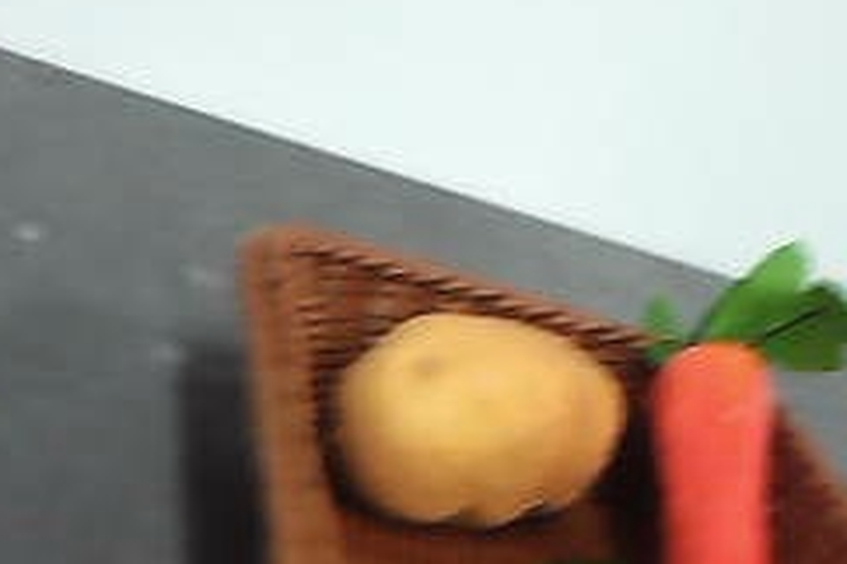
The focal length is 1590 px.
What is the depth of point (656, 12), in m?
0.778
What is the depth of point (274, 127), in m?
0.763
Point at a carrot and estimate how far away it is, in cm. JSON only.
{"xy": [782, 320], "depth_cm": 52.4}
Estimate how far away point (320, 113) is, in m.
0.765
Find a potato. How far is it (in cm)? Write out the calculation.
Location: (470, 418)
Edges: (468, 523), (490, 317)
Size in the image = √((490 − 468)² + (523 − 317)²) = 207 px
True size ≈ 6.2 cm
Depth = focal length × true size ÷ size in the image = 1590 × 6.2 ÷ 207 = 47.6 cm
